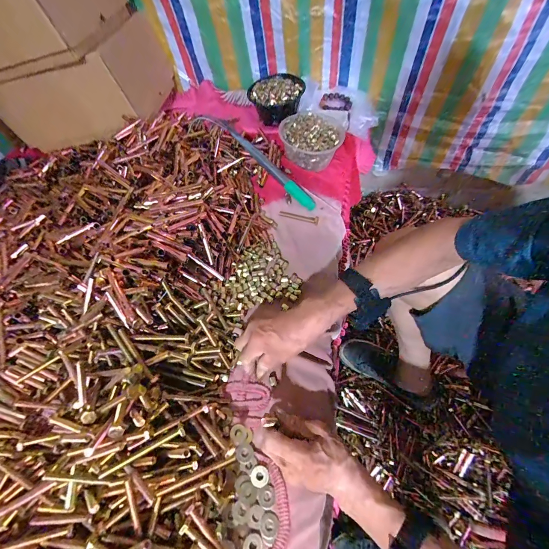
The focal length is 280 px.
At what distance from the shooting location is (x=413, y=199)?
1132 mm

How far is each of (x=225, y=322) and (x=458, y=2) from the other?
3.045ft

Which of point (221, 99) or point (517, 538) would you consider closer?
point (517, 538)

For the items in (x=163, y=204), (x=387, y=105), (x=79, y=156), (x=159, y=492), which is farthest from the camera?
(x=387, y=105)

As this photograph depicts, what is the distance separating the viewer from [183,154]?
639 millimetres

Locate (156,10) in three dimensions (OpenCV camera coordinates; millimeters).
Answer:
(-328, -733, 772)

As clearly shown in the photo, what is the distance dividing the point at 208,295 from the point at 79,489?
314 mm

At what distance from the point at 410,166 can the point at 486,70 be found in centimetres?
33.9

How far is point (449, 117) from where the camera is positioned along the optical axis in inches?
34.30

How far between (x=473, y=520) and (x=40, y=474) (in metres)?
0.857

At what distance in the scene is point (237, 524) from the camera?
0.360 m

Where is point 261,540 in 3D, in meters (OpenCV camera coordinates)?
(-0.017, 0.337, 0.352)

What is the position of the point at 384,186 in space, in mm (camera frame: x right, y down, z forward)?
(478, -383, 1206)

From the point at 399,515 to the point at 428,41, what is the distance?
104.8 centimetres

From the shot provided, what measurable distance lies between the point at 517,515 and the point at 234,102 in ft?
4.285

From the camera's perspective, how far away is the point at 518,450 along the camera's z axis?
66.9cm

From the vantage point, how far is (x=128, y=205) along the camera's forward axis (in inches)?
22.84

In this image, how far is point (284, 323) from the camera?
41.2 cm

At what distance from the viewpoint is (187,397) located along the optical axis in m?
0.413

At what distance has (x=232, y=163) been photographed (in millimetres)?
716

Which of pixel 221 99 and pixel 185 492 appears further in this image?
pixel 221 99

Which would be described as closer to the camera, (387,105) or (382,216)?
(387,105)

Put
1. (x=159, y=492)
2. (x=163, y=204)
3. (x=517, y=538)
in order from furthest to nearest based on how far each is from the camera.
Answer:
(x=517, y=538), (x=163, y=204), (x=159, y=492)
